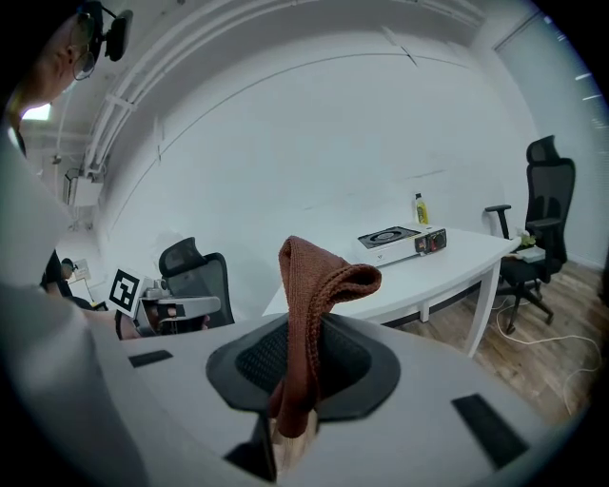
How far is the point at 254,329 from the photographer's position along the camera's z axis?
75 millimetres

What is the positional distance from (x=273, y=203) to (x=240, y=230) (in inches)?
12.57

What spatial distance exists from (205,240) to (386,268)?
1254 mm

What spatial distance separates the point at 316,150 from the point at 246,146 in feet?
1.59

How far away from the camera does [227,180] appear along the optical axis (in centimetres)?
91.0

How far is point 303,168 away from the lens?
83.6 centimetres

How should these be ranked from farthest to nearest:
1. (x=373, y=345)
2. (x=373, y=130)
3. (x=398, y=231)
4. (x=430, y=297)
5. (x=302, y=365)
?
1. (x=373, y=130)
2. (x=398, y=231)
3. (x=430, y=297)
4. (x=302, y=365)
5. (x=373, y=345)

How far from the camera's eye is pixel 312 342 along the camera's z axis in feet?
0.27

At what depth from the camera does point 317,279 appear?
9.7cm

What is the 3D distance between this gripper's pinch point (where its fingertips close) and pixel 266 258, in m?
0.92

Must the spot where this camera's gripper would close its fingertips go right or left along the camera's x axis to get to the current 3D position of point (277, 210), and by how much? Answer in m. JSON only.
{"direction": "left", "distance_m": 0.179}

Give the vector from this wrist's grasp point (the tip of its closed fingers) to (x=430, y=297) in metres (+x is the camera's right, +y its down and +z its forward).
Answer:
(0.321, 0.084, 0.174)

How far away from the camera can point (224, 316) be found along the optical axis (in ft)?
2.17

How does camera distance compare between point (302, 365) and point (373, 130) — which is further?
point (373, 130)

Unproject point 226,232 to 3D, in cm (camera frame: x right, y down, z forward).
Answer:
(-59.0, -7.7, 99.1)

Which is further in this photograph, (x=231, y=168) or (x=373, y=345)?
(x=231, y=168)

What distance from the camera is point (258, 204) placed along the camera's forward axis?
91.8 centimetres

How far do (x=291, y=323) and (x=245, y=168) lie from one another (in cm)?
105.5

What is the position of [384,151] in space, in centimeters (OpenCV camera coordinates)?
(49.6, -57.4, 74.6)

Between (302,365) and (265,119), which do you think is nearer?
(302,365)

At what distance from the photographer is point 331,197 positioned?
33.48 inches

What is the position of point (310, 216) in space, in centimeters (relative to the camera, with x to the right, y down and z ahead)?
(3.0, -16.7, 89.0)

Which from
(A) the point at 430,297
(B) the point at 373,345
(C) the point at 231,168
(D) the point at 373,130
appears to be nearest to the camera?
(B) the point at 373,345

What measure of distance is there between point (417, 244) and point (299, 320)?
529 millimetres

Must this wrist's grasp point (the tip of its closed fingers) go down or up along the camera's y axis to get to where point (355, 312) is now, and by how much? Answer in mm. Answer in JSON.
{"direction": "down", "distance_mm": 118}

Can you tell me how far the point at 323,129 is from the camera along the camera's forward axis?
76.8 centimetres

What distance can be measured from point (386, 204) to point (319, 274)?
2.978ft
